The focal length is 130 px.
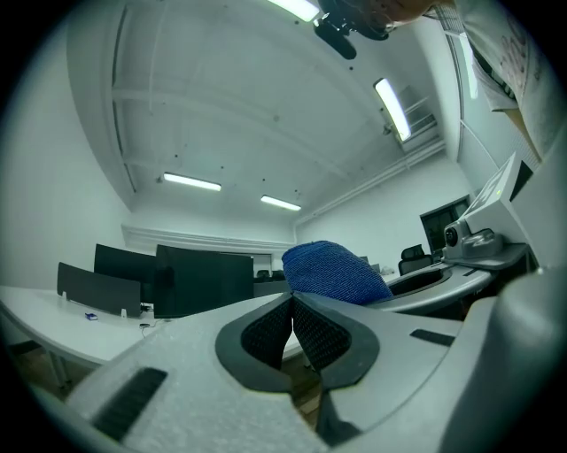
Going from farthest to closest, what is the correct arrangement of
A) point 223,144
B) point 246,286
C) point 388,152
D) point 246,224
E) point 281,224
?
point 281,224 > point 246,224 > point 388,152 > point 223,144 > point 246,286

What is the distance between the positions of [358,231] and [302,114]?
2.815m

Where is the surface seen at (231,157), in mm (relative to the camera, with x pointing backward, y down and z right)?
(-2559, -1492, -1202)

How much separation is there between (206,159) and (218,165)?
0.926 ft

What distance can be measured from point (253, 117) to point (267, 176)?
4.914 ft

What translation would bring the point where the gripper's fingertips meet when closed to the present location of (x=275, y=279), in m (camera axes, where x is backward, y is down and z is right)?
(-2.602, 1.062, -0.278)

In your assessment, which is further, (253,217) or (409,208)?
(253,217)

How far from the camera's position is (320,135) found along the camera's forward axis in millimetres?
2307

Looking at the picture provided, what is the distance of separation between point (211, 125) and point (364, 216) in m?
3.782

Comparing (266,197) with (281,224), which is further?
(281,224)

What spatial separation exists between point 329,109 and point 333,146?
0.823m

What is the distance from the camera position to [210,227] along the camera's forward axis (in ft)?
10.993

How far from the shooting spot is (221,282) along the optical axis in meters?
0.718

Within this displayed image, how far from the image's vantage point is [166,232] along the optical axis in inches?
103.33

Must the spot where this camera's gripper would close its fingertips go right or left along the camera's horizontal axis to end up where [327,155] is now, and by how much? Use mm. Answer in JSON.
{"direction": "right", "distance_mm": 879}

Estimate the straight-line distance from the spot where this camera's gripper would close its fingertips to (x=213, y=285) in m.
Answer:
0.766

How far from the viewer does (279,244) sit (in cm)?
432.9

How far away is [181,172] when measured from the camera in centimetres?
262.2

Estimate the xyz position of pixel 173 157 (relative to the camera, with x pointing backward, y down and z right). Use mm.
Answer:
(-2193, -1517, -2493)

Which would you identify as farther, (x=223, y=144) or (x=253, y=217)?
(x=253, y=217)

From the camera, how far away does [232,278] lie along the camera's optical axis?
779 mm

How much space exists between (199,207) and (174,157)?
1.485 metres

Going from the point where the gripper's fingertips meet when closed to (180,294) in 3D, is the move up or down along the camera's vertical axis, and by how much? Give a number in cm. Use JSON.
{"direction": "down", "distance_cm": 28.6}

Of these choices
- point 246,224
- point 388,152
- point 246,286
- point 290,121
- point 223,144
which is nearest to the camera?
point 246,286

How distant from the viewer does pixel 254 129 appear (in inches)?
79.70

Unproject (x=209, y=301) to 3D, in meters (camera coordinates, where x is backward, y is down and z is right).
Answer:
(-0.626, 0.417, -0.435)

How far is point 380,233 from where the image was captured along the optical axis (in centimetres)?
269.6
